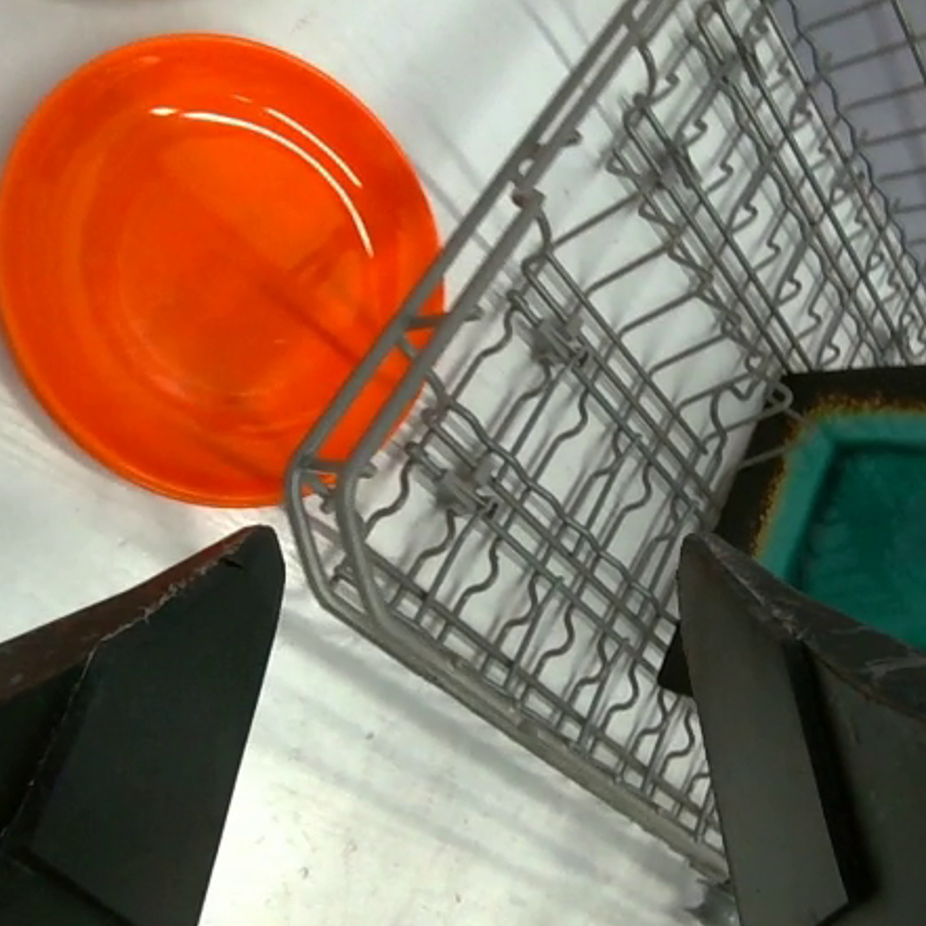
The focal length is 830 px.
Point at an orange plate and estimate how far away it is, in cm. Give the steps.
Location: (215, 229)
Endpoints: (73, 437), (310, 65)
Apparent size = √((310 - 73)² + (437 - 65)²) = 441 px
True size ≈ 14.4 cm
Distance from the camera = focal length · true size / apparent size = 830 · 14.4 / 441 = 27.1 cm
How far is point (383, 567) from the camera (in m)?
0.32
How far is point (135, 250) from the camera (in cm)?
26.2
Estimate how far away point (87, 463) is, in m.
0.26
